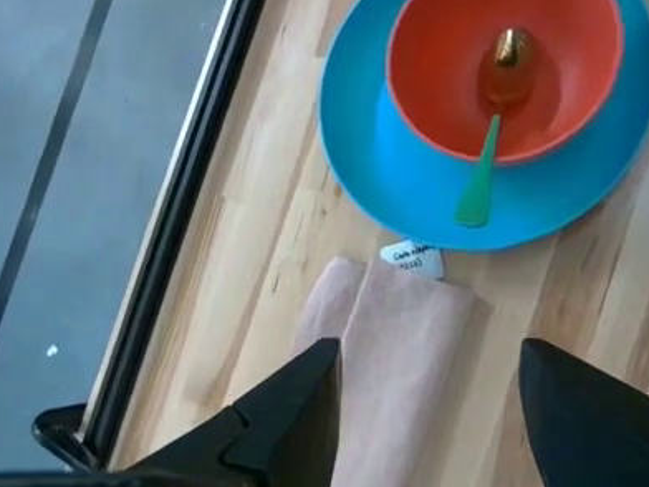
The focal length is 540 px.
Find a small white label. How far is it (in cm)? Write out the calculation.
Position in the image: (414, 257)
Endpoints: (384, 247), (442, 266)
Apparent span = √((442 − 384)² + (266 − 247)²) = 61 px
Real span ≈ 4.9 cm
Distance from the camera = focal length × real span ÷ apparent span = 540 × 4.9 ÷ 61 = 43.4 cm
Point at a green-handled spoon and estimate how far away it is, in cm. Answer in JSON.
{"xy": [507, 67], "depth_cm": 39.2}
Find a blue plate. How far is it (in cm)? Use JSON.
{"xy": [399, 178], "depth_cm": 43.1}
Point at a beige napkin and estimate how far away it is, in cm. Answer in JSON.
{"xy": [408, 318], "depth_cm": 41.0}
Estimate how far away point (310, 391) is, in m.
0.08
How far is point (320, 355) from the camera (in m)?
0.10
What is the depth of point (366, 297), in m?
0.42
